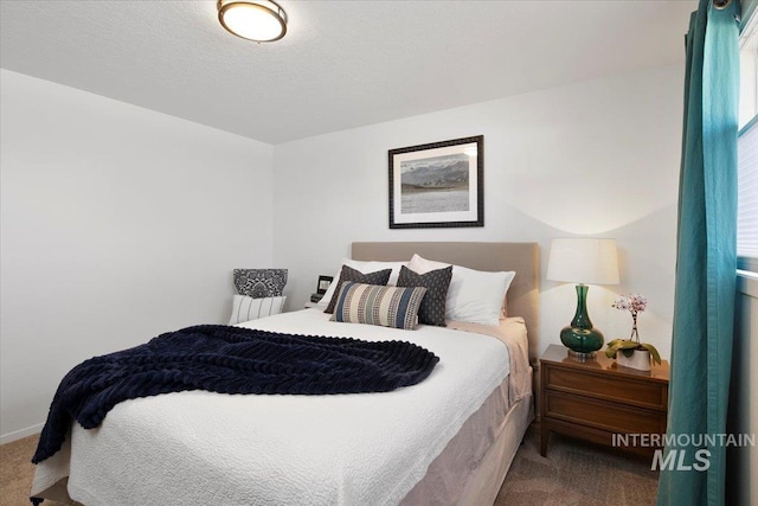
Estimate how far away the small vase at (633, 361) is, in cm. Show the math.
Opposite edges: (615, 360), (651, 360)
Actual size ~ 19.7 cm
Apparent size = 651 - 615 = 36 px
Focal length ~ 350 px
Distance = focal length * actual size / apparent size = 350 * 19.7 / 36 = 191.5 cm
